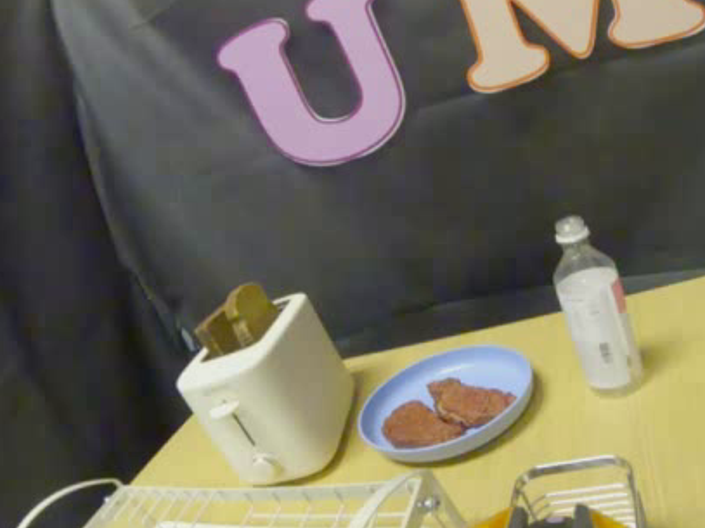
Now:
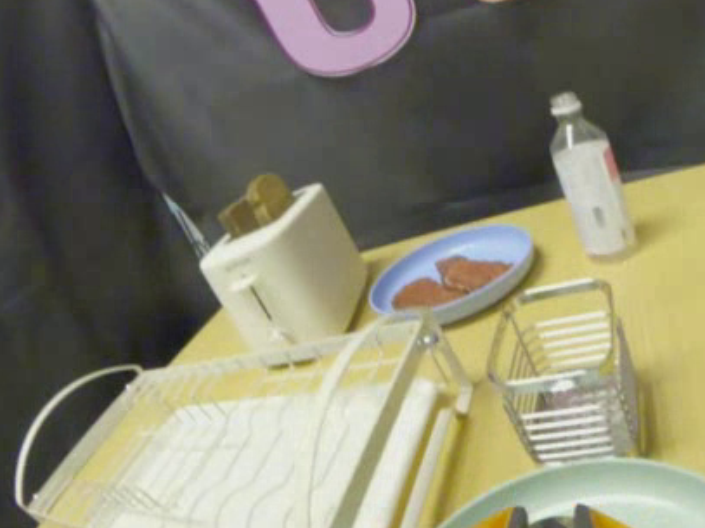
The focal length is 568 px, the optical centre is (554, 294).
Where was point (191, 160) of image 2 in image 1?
[168, 246]
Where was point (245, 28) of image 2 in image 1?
[226, 106]
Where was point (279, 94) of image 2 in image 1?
[261, 181]
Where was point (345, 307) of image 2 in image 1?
[331, 432]
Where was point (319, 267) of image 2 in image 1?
[303, 389]
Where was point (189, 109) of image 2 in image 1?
[168, 191]
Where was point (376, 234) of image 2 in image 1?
[363, 337]
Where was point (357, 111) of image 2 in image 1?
[343, 205]
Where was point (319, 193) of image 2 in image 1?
[303, 304]
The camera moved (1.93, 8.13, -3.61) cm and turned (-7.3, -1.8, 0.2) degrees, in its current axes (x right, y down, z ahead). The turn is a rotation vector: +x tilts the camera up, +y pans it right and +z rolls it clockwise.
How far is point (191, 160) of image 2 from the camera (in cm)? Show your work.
Match in image 1: (168, 246)
Lens distortion: too large to triangulate
Estimated depth ≈ 88.8 cm
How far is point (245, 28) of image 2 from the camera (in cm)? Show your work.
Match in image 1: (226, 106)
Lens distortion: too large to triangulate
Estimated depth ≈ 74.6 cm
